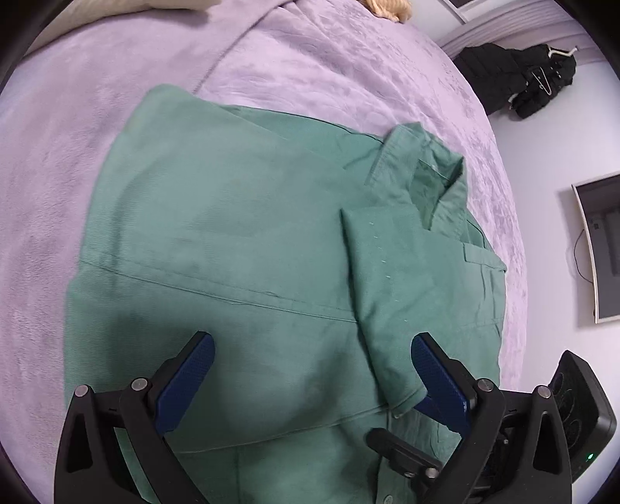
Find the depth of the purple blanket at (310,62). (in cm) Leave out the unit.
=> 16.6
Let me check the distance from the green shirt at (240,240) to the purple blanket at (310,62). (in cm) Leave out the unit.
=> 19.1
Distance of pixel (135,119) from the lens? (in cm) Leave out the unit.
=> 7.9
